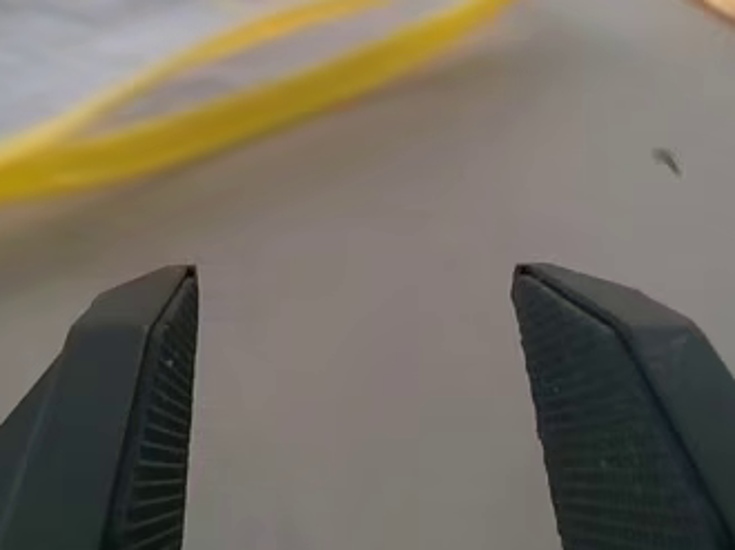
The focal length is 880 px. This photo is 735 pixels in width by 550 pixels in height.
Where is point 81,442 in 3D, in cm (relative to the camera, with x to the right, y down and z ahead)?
(-2.1, 1.3, 6.5)

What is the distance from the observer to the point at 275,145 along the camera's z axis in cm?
22.9

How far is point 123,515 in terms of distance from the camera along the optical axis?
0.202 feet

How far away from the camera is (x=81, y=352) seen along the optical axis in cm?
7.4

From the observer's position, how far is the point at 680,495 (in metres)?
0.067

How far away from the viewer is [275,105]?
0.229 metres

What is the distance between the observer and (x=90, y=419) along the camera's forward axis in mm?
67

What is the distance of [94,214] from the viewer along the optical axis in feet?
0.634

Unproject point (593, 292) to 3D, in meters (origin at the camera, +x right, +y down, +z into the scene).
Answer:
(0.022, 0.002, 0.090)

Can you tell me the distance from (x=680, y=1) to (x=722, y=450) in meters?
0.346

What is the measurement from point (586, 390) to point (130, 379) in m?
0.042

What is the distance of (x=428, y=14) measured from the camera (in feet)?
0.853

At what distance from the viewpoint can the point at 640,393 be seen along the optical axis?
7.4 centimetres

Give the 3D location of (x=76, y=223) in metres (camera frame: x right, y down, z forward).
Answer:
(-0.064, -0.011, 0.190)
